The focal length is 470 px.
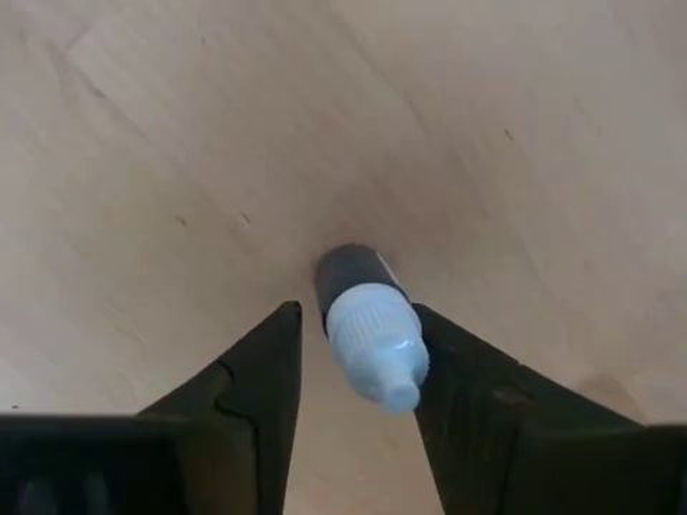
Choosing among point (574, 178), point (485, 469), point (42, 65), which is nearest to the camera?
point (485, 469)

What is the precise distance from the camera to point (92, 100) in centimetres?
9.2

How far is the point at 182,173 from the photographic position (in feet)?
0.327

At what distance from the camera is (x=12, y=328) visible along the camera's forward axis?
105mm

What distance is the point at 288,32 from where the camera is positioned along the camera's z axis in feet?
0.309

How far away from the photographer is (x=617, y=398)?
0.137 meters

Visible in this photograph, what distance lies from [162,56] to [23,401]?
0.300 feet

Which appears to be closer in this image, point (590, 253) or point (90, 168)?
point (90, 168)

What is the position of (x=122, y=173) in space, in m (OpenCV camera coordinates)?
(-0.048, -0.018, 0.098)

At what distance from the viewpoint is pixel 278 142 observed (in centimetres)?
10.1

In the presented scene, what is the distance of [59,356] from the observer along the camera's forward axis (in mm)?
109

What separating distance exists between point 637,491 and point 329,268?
0.234ft

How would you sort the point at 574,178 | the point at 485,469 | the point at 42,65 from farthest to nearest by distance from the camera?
the point at 574,178 → the point at 42,65 → the point at 485,469

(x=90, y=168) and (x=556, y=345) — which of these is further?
(x=556, y=345)

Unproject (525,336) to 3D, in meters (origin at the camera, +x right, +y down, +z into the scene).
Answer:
(0.047, 0.021, 0.126)

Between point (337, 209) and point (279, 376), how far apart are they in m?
0.045

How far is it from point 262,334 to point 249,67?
0.054 m

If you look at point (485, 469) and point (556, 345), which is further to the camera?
point (556, 345)

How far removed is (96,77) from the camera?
0.091 meters

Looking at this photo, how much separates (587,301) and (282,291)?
7.9 cm

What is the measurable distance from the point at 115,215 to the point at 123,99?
0.025 meters

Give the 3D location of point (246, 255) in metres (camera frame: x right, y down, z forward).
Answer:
(-0.023, 0.000, 0.108)

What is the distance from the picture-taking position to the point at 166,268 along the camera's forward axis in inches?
4.17
